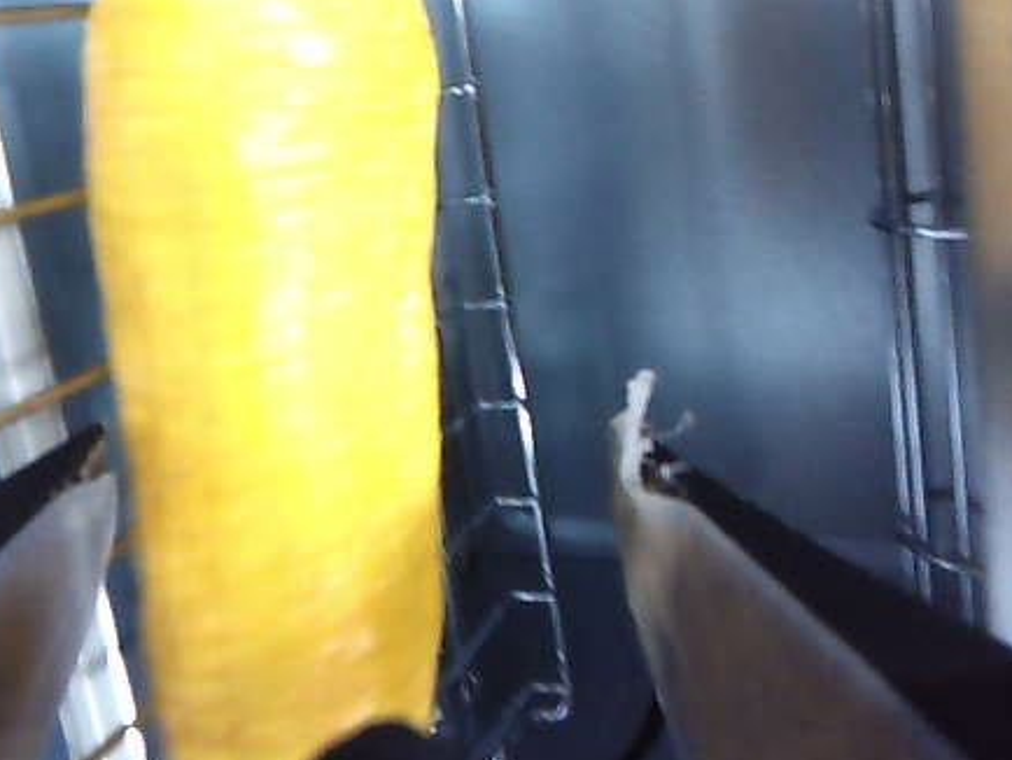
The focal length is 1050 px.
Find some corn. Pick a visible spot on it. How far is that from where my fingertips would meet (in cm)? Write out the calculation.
Where the fingertips would meet: pixel (369, 453), depth ≈ 13.4 cm
Corn: pixel (271, 350), depth ≈ 12.7 cm
Ahead = object depth − fingertip depth = 12.7 − 13.4 = -0.7 cm
Right of the fingertips ≈ -1.2 cm
Down from the fingertips ≈ -1.4 cm
Distance = √(ahead² + right² + down²) = √((-0.7)² + (-1.2)² + (-1.4)²) = 2.0 cm
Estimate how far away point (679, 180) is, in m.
0.26
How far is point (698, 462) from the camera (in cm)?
27.1
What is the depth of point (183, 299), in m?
0.13
